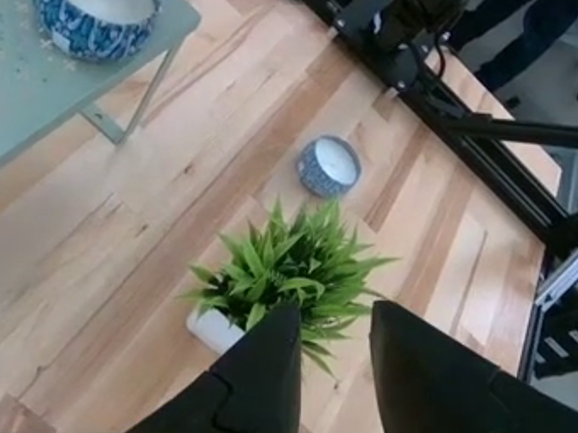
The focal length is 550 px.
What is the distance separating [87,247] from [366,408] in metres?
0.279

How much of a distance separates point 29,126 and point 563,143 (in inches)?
25.10

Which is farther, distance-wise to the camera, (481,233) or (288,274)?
(481,233)

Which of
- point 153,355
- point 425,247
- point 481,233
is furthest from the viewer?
point 481,233

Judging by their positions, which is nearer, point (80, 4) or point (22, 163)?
point (80, 4)

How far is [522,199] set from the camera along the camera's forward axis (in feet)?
2.549

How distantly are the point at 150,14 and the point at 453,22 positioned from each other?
1.506 feet

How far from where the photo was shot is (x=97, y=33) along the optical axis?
0.285 metres

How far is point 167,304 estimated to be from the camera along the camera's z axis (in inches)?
17.06

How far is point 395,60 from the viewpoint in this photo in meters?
0.726

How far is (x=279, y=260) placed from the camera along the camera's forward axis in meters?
0.351

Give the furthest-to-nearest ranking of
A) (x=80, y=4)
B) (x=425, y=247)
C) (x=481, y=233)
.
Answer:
1. (x=481, y=233)
2. (x=425, y=247)
3. (x=80, y=4)

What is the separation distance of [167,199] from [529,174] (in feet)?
1.886

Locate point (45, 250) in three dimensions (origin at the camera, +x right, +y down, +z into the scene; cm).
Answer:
(-17.9, 2.5, 40.1)

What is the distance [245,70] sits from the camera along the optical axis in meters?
0.606

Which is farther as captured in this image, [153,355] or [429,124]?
[429,124]

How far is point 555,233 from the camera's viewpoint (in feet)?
2.554

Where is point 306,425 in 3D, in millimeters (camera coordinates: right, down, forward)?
(15, 174, 452)

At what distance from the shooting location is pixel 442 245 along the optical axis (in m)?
0.657

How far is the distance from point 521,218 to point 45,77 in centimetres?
67.8

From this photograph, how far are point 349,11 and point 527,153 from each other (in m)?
0.380

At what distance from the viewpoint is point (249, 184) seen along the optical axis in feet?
1.758

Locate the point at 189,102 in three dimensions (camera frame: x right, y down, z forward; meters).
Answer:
(-0.097, -0.111, 0.541)
